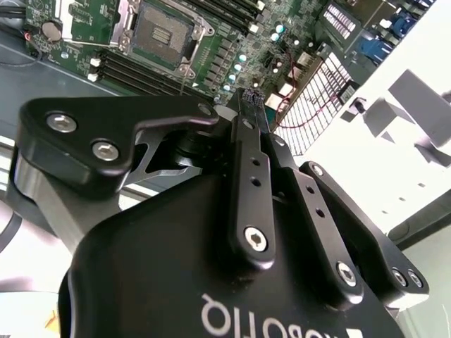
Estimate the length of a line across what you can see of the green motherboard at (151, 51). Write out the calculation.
Physical size ~ 30.5 cm
Endpoints: (43, 51), (302, 51)
Size in the image = 302 - 43 = 259 px
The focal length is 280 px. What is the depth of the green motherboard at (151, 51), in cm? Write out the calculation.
Distance = focal length * physical size / size in the image = 280 * 30.5 / 259 = 33.0 cm
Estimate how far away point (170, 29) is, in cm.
30.5
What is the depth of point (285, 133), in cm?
29.8
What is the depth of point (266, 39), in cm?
30.9
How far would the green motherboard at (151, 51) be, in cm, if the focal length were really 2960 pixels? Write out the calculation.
Distance = focal length * physical size / size in the image = 2960 * 30.5 / 259 = 348.6 cm
